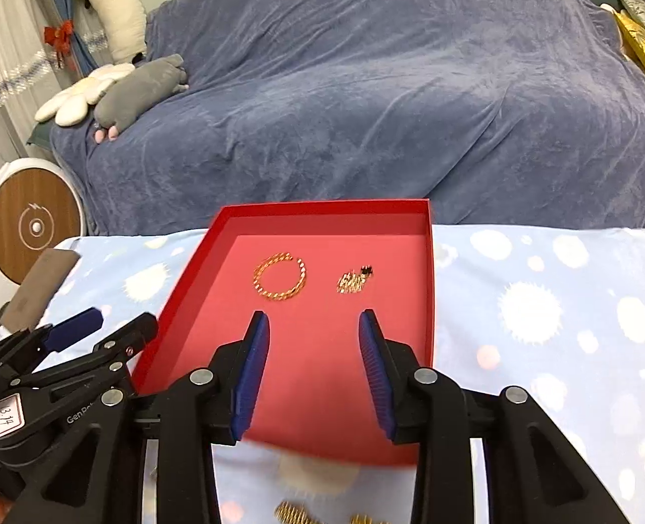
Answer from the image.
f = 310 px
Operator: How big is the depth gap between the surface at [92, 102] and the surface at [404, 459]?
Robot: 65.3cm
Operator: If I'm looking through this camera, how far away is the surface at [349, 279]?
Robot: 30.8cm
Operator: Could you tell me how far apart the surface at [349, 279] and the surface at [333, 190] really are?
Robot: 48.9cm
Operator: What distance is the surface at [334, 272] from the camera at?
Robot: 31.9cm
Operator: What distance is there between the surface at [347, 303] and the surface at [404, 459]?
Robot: 15.3cm
